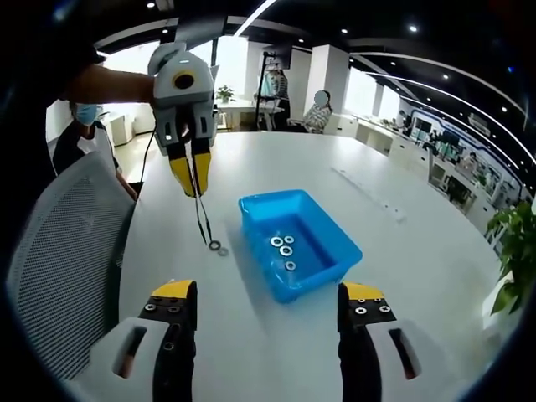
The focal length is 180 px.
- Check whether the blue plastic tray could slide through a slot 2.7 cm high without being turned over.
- no
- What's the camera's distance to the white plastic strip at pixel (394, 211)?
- 39.3 cm
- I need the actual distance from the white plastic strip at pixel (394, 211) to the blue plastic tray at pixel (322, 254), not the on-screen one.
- 29.1 cm
